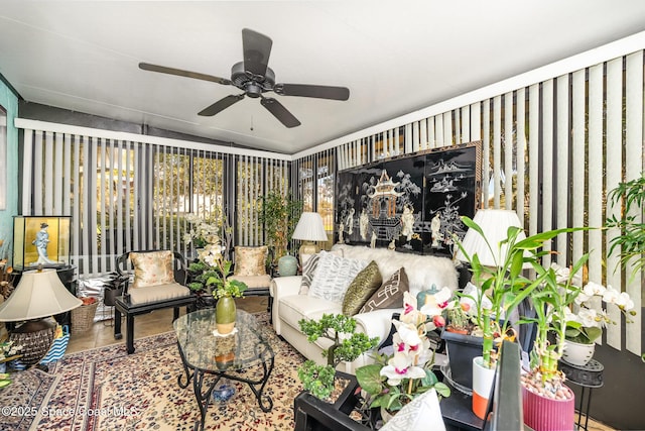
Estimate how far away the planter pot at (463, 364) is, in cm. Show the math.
Edges: (469, 335), (469, 390)
Physical span ≈ 19.6 cm
Span in pixels = 390 − 335 = 55 px
Focal length ≈ 280 px
Depth = focal length × physical span / span in pixels = 280 × 19.6 / 55 = 99.8 cm
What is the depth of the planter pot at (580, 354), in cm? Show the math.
Edges: (563, 352), (593, 355)
Physical span ≈ 15.1 cm
Span in pixels = √((593 − 563)² + (355 − 352)²) = 30 px
Depth = focal length × physical span / span in pixels = 280 × 15.1 / 30 = 140.9 cm
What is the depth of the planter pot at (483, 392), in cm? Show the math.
Edges: (482, 357), (481, 419)
Physical span ≈ 18.5 cm
Span in pixels = √((482 − 481)² + (419 − 357)²) = 62 px
Depth = focal length × physical span / span in pixels = 280 × 18.5 / 62 = 83.5 cm
